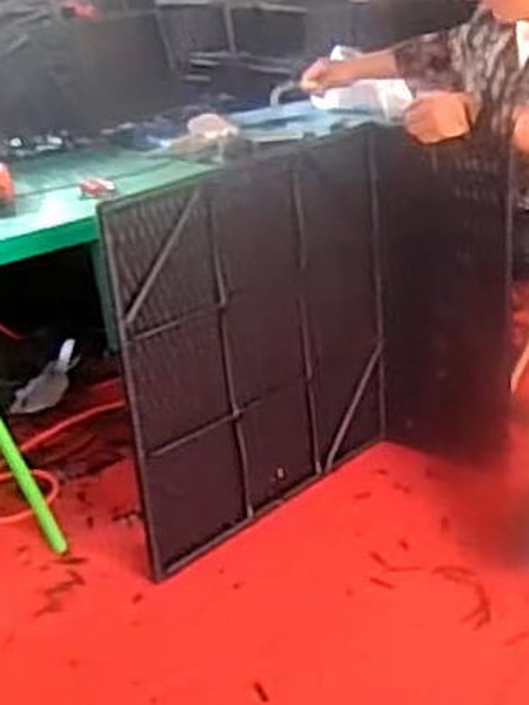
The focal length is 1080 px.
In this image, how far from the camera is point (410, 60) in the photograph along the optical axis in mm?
2352

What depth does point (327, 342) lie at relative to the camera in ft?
6.473

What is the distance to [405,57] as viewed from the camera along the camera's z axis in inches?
92.13

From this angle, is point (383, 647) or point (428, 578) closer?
point (383, 647)

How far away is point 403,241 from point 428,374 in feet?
0.875

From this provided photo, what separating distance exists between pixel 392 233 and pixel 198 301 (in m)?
0.481

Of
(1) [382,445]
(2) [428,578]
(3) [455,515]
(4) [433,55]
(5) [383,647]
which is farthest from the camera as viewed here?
(4) [433,55]

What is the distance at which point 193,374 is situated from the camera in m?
1.740

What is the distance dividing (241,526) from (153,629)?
11.40 inches

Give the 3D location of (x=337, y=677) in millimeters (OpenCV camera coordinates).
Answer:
(103, 460, 1505)

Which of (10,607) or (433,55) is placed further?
(433,55)

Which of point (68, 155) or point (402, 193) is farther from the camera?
point (68, 155)

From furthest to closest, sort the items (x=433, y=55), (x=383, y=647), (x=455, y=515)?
(x=433, y=55)
(x=455, y=515)
(x=383, y=647)

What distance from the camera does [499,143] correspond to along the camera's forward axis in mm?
1744

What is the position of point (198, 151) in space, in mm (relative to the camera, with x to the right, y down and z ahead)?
(-140, -428, 2349)

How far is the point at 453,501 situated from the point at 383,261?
1.529ft

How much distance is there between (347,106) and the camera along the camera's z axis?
9.193ft

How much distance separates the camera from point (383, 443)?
211.7cm

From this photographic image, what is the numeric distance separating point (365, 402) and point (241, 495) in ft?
1.149

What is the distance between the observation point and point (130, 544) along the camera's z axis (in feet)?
6.201

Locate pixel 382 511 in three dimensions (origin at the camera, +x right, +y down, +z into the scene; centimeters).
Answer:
(21.1, 28.5, 191.4)

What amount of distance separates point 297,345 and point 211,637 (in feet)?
1.801

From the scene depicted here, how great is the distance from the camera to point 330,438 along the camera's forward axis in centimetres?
204.2
